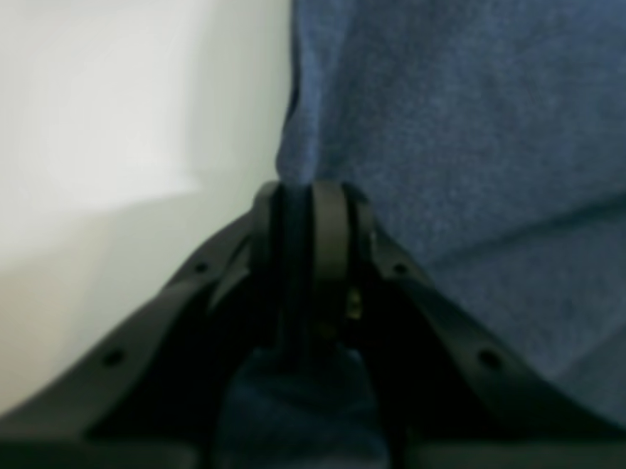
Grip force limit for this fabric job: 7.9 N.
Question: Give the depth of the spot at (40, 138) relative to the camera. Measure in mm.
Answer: 114

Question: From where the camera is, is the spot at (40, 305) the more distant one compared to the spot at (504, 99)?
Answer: No.

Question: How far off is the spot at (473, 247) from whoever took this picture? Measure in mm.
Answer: 132

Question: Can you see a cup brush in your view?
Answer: No, there isn't one.

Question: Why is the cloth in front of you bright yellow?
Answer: The cloth isn't yellow; it's dark blue.

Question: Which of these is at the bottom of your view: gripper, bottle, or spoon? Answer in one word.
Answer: Gripper

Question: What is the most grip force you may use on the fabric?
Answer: I may use up to 7.9 N of grip force.

